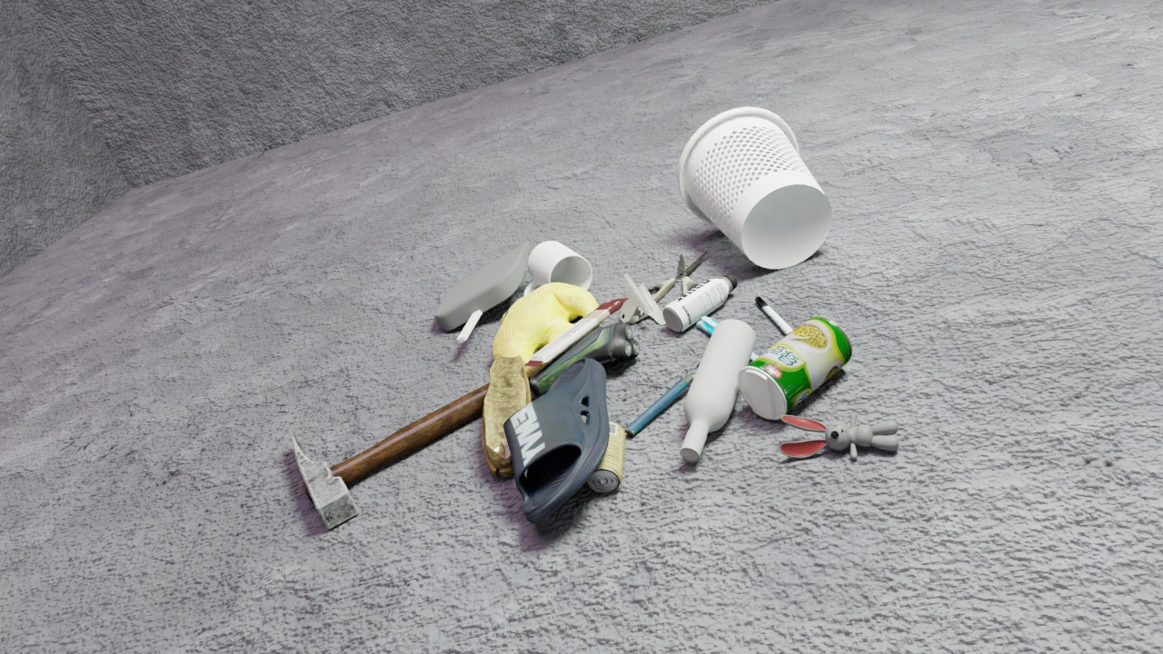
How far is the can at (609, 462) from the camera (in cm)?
90.5
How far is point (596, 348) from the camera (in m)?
1.049
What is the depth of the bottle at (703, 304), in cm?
113.9
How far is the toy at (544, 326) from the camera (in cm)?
117.7
